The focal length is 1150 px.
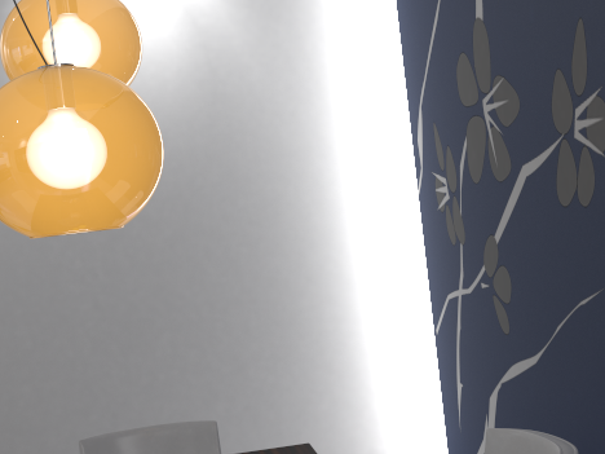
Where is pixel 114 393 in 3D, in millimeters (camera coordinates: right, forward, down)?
(-982, 5959, 871)

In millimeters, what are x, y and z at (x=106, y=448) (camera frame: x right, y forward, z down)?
(-709, 4126, 800)

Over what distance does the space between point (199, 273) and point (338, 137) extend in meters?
1.03

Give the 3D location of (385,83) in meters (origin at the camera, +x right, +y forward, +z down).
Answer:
(0.45, 6.16, -0.77)

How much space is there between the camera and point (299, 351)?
240 inches

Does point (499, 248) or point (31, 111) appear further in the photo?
point (499, 248)

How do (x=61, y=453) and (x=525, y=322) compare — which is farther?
(x=61, y=453)

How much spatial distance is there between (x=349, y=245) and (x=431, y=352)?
73 centimetres

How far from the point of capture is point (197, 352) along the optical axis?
6020 millimetres

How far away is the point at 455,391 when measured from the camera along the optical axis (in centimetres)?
558

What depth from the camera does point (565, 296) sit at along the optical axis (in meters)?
3.94

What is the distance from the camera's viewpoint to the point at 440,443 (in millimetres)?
6194

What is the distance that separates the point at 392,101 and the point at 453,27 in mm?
1277

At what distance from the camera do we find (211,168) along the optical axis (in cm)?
603

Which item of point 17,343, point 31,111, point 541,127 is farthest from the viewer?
point 17,343

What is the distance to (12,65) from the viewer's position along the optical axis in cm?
283

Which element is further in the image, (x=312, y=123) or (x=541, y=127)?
(x=312, y=123)

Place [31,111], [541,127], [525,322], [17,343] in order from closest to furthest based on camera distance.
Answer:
[31,111] < [541,127] < [525,322] < [17,343]

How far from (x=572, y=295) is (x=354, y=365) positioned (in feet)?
7.86

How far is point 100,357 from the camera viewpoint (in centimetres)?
595

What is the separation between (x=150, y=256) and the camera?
19.6 feet

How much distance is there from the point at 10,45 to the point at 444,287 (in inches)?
125

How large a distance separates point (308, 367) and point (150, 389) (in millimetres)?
841
